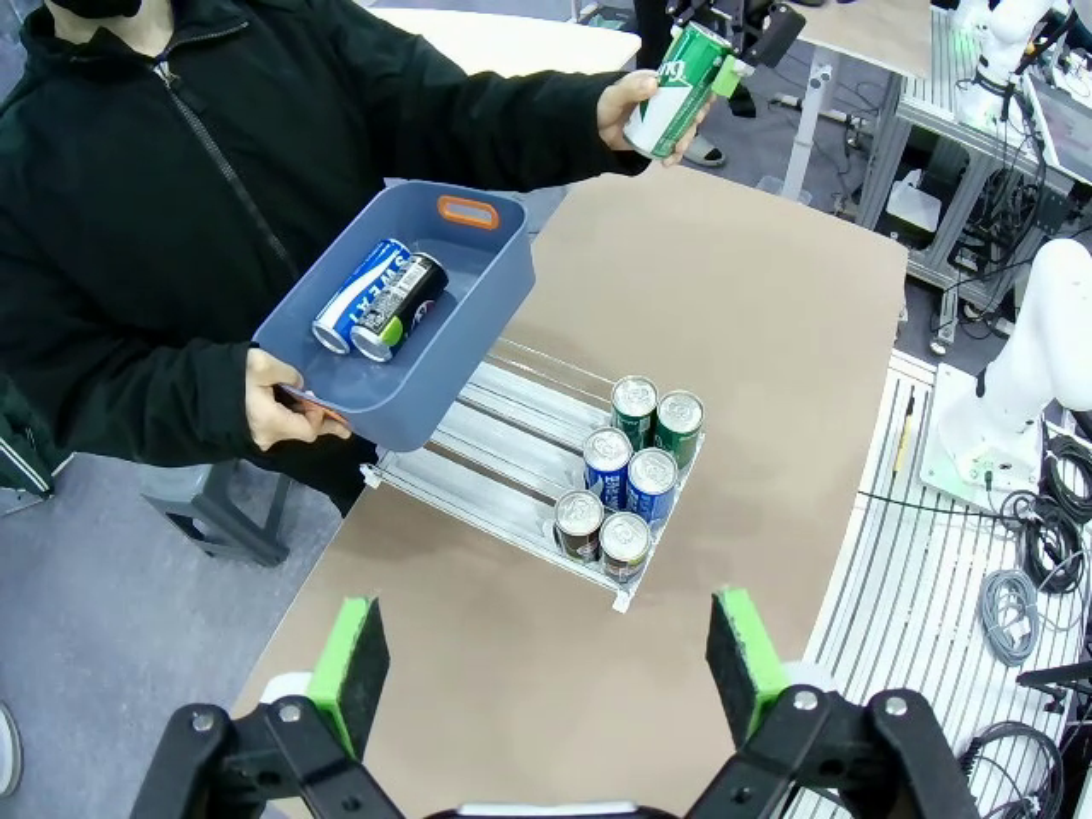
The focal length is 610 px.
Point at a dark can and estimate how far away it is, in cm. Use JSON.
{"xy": [400, 307], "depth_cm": 59.7}
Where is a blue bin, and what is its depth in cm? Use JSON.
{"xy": [393, 401], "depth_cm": 51.8}
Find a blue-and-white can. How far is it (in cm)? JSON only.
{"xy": [354, 297], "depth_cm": 60.5}
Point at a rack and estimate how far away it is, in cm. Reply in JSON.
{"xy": [502, 456], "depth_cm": 79.6}
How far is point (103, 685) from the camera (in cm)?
147.5
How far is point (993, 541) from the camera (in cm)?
80.0
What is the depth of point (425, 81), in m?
0.643
